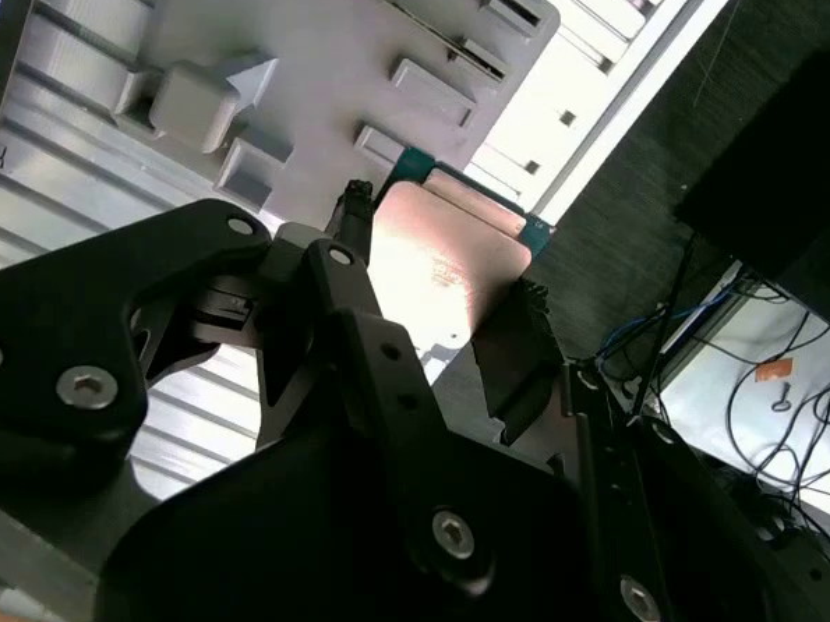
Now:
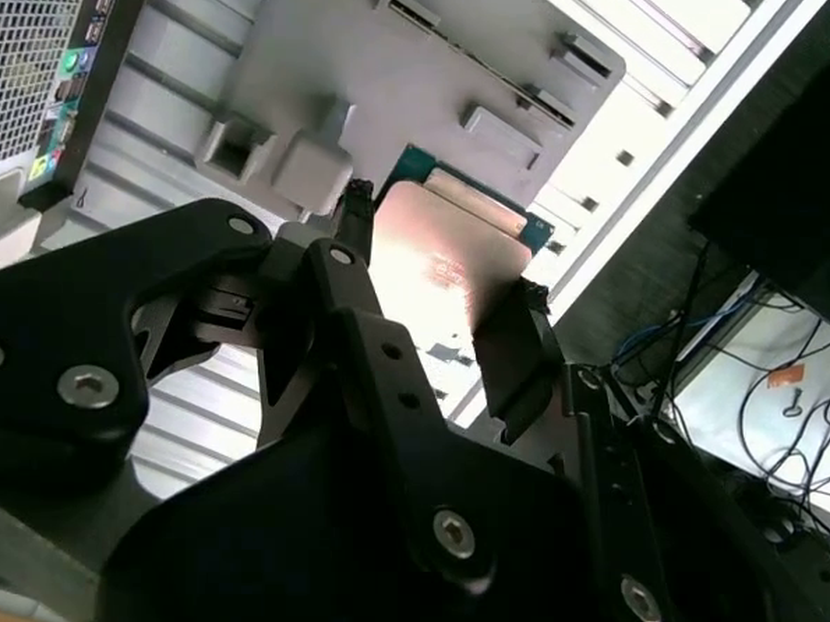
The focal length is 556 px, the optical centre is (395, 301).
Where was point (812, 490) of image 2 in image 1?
[802, 486]
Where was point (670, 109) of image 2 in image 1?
[611, 65]
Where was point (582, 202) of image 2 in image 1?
[525, 166]
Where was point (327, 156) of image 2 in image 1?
[205, 87]
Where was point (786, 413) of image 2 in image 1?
[774, 408]
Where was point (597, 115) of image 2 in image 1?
[533, 69]
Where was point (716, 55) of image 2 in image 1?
[656, 6]
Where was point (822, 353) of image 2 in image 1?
[810, 346]
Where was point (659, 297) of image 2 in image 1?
[645, 290]
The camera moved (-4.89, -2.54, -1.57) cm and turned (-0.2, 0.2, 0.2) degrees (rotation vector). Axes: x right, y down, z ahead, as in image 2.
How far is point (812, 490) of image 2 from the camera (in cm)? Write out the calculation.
Match in image 1: (802, 486)
Lens distortion: small
Without the rotation = (802, 486) rotated by (0.2, -0.2, -0.2) degrees = (799, 482)
Shift in x = 799 - 812 = -13 px
Pixels from centre = 799 - 395 = 404 px
Depth = (focal length * move right - pixels from centre * move ahead) / shift = (556 * (-4.89) - 404 * (-1.57)) / (-13) = (-2718.84 - (-634.28)) / (-13) = -2084.56 / (-13) = 160.4 cm
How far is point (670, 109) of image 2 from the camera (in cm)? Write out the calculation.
Match in image 1: (611, 65)
Lens distortion: small
Without the rotation = (611, 65) rotated by (0.2, -0.2, -0.2) degrees = (608, 62)
Shift in x = 608 - 670 = -62 px
Pixels from centre = 608 - 395 = 213 px
Depth = (focal length * move right - pixels from centre * move ahead) / shift = (556 * (-4.89) - 213 * (-1.57)) / (-62) = (-2718.84 - (-334.41)) / (-62) = -2384.43 / (-62) = 38.5 cm
